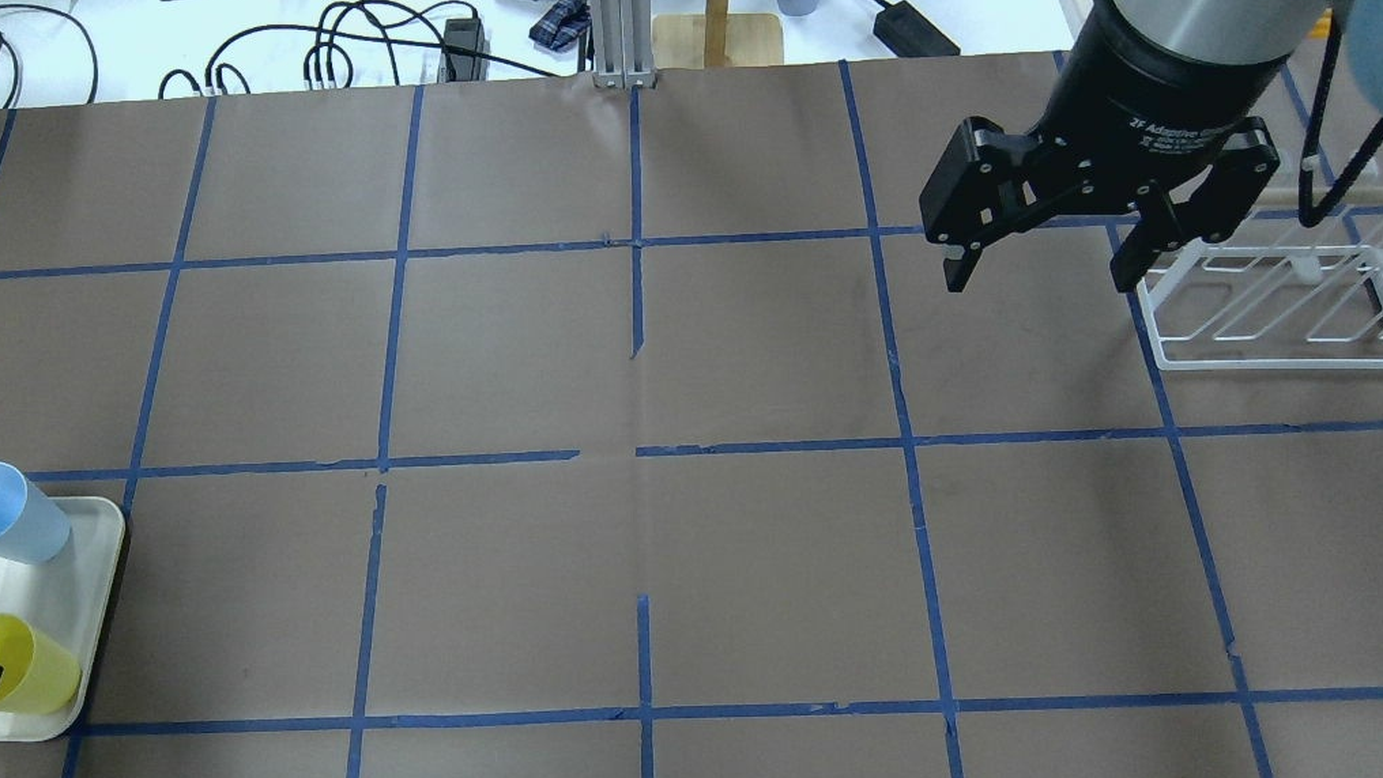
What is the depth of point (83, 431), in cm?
92.7
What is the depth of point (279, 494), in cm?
88.8
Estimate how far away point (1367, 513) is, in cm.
82.6
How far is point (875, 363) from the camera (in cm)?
90.6
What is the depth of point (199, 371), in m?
0.95
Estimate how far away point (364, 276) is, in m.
0.98
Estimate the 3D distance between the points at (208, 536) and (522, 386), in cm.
31.8
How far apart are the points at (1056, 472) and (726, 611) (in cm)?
32.5
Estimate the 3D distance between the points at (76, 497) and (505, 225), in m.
0.49
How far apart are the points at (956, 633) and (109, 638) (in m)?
0.73
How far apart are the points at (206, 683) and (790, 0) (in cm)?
103.2
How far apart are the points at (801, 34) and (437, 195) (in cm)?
52.2
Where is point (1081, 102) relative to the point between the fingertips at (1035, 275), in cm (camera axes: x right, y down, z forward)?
-3.7, -4.6, -12.9
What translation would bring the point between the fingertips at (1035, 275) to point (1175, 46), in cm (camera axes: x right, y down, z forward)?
-2.3, -5.0, -17.2
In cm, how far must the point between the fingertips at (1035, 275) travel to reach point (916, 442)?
36.0
